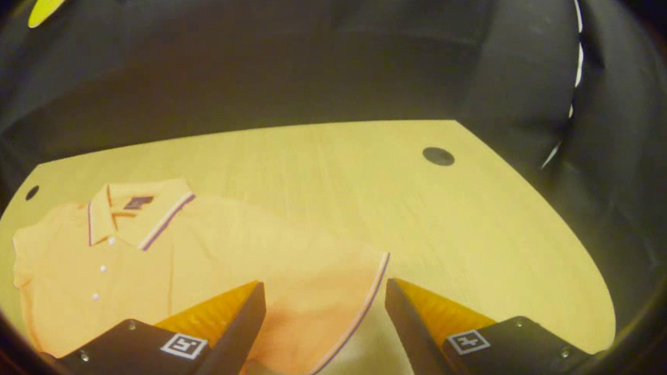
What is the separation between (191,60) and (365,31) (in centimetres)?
26.4

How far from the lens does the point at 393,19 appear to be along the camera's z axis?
28.3 cm

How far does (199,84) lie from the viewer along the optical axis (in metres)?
0.310

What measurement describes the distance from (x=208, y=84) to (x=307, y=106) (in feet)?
0.563

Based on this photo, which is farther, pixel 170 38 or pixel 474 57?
pixel 474 57

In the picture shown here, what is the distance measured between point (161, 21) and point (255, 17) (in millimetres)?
140

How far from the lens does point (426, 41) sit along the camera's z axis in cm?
32.8

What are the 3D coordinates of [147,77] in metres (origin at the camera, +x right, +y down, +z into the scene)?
(-0.288, -0.193, 0.261)

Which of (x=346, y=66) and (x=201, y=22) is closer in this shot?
(x=201, y=22)

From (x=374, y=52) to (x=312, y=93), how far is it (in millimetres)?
129

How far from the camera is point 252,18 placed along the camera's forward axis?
0.242 metres

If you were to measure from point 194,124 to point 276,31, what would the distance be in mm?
225

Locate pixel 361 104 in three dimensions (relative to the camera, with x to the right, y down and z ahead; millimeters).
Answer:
(52, -168, 414)

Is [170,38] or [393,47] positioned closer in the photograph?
[170,38]

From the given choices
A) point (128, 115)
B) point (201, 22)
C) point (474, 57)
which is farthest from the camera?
point (474, 57)

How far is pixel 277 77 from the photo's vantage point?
340 millimetres

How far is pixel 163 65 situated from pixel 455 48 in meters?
0.495

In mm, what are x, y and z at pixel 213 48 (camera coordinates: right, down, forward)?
(-169, -224, 264)

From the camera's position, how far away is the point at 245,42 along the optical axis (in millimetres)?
273

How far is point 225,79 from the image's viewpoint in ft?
1.041

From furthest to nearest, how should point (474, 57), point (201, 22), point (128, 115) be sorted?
1. point (474, 57)
2. point (128, 115)
3. point (201, 22)

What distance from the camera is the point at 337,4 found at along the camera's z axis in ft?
0.819

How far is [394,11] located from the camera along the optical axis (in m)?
0.270
